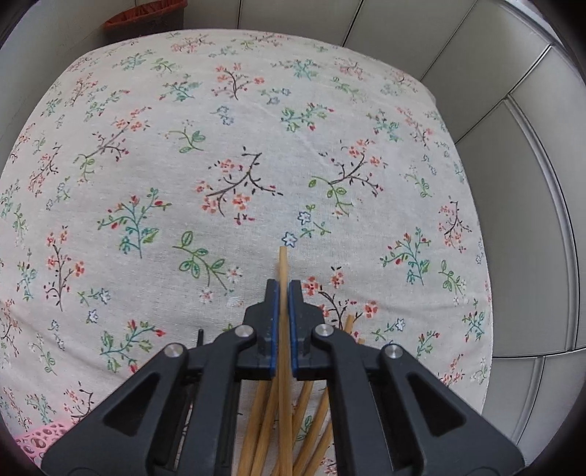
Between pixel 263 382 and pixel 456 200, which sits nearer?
pixel 263 382

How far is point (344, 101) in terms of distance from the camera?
190mm

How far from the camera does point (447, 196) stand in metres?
0.18

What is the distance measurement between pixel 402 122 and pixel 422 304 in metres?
0.18

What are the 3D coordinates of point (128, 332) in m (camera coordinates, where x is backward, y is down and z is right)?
(-0.102, 0.062, -0.094)

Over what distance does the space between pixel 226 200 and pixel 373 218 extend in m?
0.10

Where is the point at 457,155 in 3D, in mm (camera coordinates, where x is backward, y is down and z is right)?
(-212, -96, 223)

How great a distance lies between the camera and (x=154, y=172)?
0.442ft

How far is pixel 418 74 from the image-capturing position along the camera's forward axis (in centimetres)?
67.2

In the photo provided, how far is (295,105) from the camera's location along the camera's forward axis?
0.17 metres

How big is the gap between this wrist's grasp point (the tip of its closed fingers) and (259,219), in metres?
0.04

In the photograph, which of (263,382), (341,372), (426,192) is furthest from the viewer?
(426,192)

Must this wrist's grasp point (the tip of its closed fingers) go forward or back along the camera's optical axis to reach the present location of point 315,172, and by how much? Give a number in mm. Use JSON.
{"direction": "forward", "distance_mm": 27}

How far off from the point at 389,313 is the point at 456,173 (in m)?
0.19

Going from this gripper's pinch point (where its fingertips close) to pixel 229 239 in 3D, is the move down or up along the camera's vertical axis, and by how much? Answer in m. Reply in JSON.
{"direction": "up", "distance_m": 0.029}

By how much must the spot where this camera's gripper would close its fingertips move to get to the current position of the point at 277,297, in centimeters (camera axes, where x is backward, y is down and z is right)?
(2.9, -0.4, -0.2)

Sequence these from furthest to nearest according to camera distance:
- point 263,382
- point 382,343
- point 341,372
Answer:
point 382,343
point 263,382
point 341,372

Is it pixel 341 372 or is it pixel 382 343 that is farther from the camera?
pixel 382 343

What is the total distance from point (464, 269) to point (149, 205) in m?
0.27

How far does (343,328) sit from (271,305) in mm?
62

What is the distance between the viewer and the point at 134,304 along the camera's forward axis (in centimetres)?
10.9

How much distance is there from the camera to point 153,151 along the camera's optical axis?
13.9cm

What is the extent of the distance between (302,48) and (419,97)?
0.569 feet

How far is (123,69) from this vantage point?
159 millimetres

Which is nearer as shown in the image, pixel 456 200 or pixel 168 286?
pixel 168 286

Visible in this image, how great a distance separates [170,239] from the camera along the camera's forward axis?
0.411ft

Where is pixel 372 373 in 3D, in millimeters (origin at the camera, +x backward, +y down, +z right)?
(-61, 48, 30)
